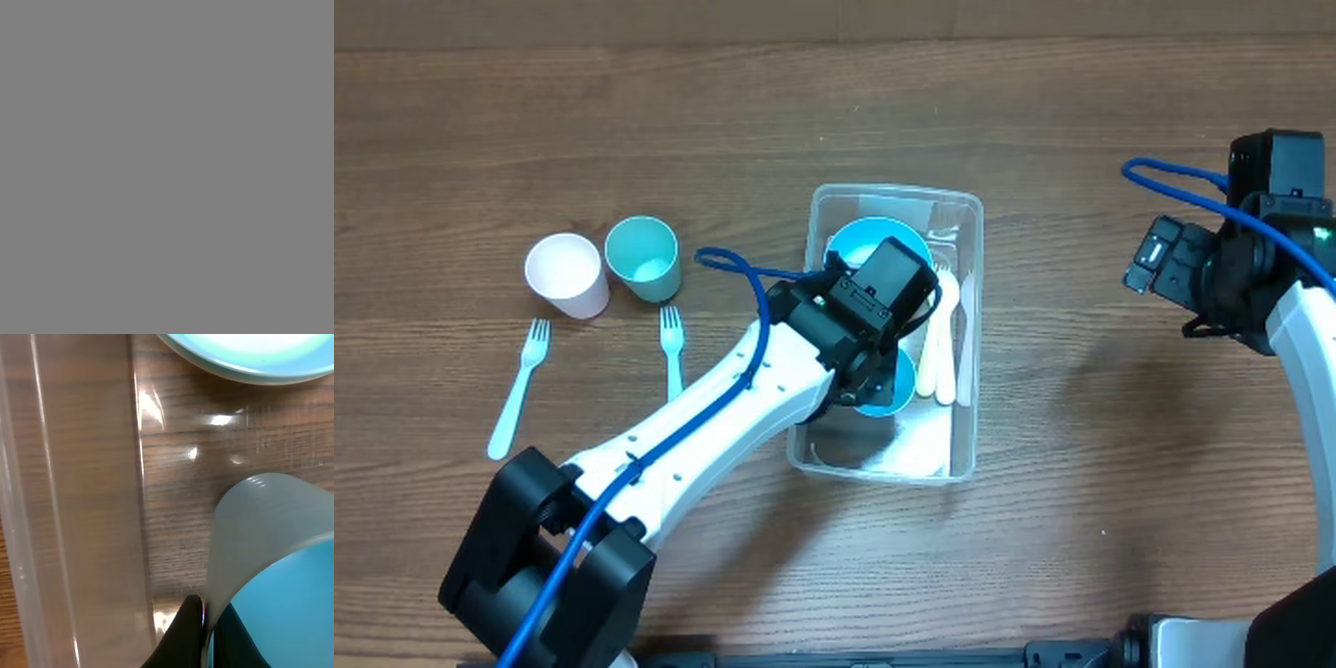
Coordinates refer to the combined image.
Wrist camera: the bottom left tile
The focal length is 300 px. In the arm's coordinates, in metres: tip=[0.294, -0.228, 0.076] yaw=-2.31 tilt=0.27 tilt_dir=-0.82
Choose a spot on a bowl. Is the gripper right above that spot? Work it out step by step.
Bowl: pixel (283, 357)
Going straight down, the gripper lands at: (205, 534)
Gap right in the picture ≈ 0.036 m
Gap up in the picture ≈ 0.092 m
Picture right, in the arm's axes = (cos(yaw), sin(yaw)) = (cos(-2.31), sin(-2.31)) = (-0.674, -0.739)
Picture up, in the arm's axes = (-sin(yaw), cos(yaw)) = (0.739, -0.674)
Move = gap right · picture right + gap up · picture up = 0.036 · (-0.674, -0.739) + 0.092 · (0.739, -0.674) = (0.044, -0.089) m
Target = tip + move = (0.294, -0.228) + (0.044, -0.089) = (0.338, -0.317) m
Length of the move = √(0.044² + (-0.089)²) = 0.099 m
Lined up (within 0.02 m)? 0.099 ≥ 0.02, so no
